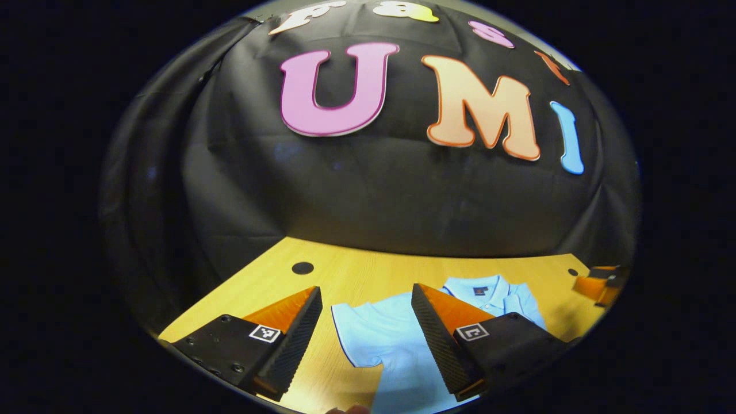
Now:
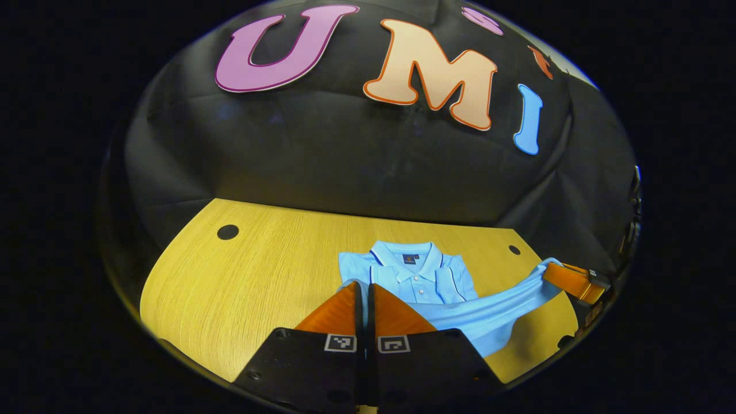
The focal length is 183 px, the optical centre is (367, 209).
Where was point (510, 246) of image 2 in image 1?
[569, 269]
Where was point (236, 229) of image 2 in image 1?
[311, 266]
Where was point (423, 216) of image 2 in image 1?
[489, 251]
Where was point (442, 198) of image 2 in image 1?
[505, 231]
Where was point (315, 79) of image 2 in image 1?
[381, 123]
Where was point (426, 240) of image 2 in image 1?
[493, 273]
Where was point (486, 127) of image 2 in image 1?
[536, 156]
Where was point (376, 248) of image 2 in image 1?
[449, 284]
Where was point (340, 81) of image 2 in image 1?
[404, 126]
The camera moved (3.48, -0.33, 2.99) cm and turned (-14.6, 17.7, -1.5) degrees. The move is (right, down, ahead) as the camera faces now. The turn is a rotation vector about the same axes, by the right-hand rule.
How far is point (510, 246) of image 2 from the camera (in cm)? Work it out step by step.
In image 1: (569, 269)
Lens distortion: too large to triangulate
Depth ≈ 45.3 cm
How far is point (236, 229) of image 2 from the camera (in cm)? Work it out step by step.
In image 1: (311, 266)
Lens distortion: too large to triangulate
Depth ≈ 32.6 cm
